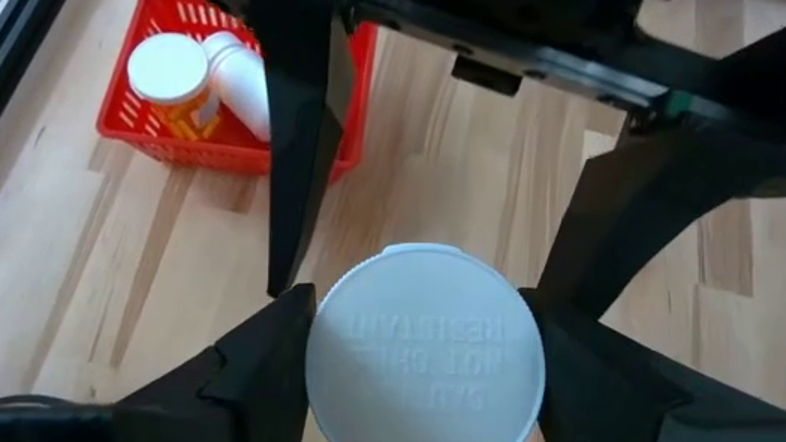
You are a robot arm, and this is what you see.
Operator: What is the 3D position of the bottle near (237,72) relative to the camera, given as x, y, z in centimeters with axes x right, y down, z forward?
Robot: [-9.1, -10.0, 31.0]
